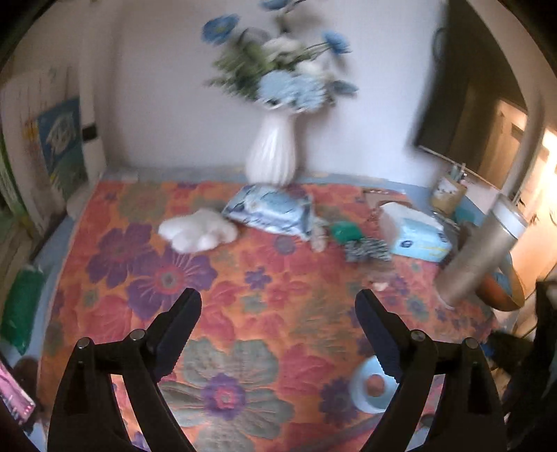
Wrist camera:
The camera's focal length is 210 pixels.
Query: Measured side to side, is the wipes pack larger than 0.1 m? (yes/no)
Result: No.
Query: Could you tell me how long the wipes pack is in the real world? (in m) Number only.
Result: 0.122
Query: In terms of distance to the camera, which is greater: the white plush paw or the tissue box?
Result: tissue box
